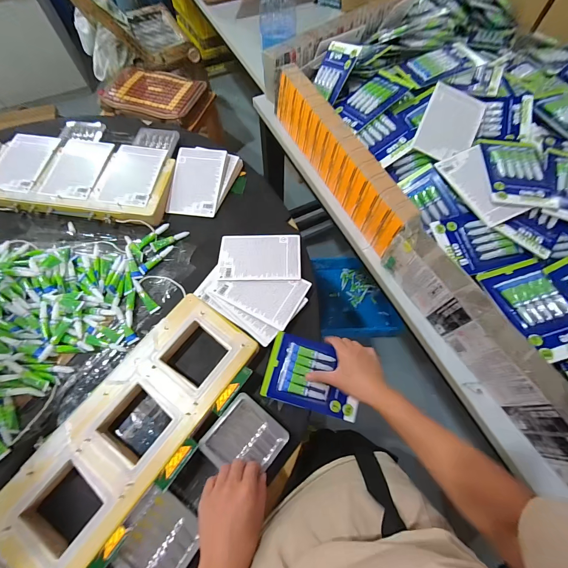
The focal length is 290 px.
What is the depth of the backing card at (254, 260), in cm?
61.8
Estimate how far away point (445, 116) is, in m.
0.61
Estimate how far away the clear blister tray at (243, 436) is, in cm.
46.0
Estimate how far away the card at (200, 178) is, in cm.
68.5
